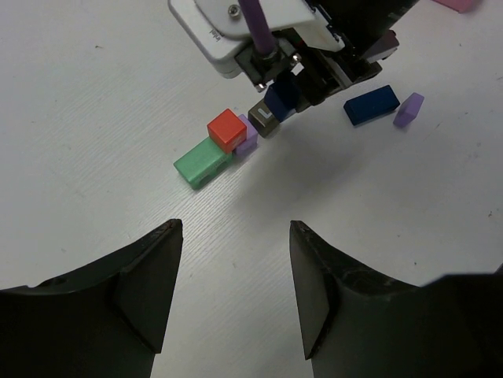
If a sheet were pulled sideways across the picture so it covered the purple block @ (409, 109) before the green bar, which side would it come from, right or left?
right
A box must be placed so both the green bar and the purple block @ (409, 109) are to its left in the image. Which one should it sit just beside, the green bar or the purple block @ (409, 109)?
the purple block
